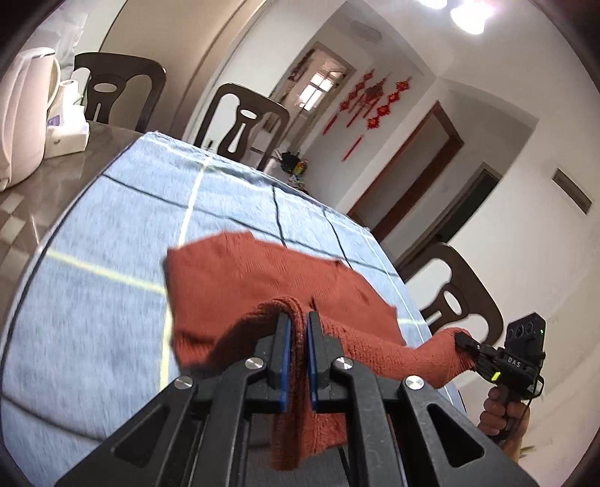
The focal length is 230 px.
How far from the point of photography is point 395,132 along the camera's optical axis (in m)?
1.991

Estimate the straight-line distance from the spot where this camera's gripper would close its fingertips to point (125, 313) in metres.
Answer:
0.158

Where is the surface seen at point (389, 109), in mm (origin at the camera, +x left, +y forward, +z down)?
(-1057, 2077, -1675)

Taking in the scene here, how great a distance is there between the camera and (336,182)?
261.7 centimetres

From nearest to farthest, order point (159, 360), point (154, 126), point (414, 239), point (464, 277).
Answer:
point (159, 360)
point (464, 277)
point (154, 126)
point (414, 239)

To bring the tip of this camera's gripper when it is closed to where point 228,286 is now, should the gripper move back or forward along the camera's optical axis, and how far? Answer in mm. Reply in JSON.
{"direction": "forward", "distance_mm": 122}

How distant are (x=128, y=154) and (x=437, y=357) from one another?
52.8cm

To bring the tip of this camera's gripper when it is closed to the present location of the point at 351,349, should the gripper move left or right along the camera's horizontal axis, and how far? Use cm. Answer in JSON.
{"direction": "right", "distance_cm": 3.5}

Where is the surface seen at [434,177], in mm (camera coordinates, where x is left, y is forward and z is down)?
(-1826, 2528, -1057)

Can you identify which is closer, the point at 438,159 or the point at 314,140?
the point at 438,159

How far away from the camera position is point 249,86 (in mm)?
1434

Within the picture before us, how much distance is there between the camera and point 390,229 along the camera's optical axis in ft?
9.903

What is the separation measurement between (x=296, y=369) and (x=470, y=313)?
0.693m

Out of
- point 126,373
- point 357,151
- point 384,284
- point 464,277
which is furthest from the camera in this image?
point 357,151

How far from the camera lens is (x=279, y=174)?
3176 mm

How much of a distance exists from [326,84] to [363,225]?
101.36 inches

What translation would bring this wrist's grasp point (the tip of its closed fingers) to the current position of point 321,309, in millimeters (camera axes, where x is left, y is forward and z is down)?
(-36, 191, 39)

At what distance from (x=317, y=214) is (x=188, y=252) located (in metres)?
0.373

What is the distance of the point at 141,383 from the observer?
5.21 inches

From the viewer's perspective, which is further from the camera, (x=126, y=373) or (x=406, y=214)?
(x=406, y=214)

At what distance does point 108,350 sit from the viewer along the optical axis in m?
0.131

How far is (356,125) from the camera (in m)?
2.511

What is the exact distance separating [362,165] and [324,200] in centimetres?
65.6

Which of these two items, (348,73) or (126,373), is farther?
(348,73)

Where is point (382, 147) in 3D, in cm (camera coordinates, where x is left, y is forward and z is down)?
(-90.2, 210.8, -115.8)

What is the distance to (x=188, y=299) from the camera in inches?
7.86

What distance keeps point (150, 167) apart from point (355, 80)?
11.990ft
